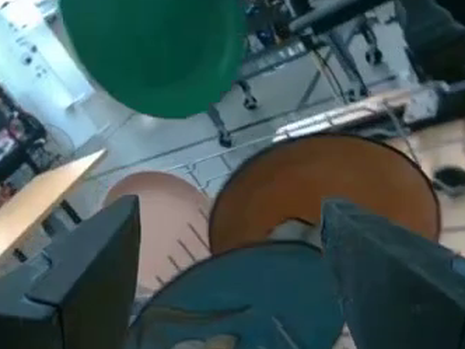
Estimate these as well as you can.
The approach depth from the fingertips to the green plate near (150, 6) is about 413 mm.
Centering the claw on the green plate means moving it 55 mm to the left and 19 mm up.
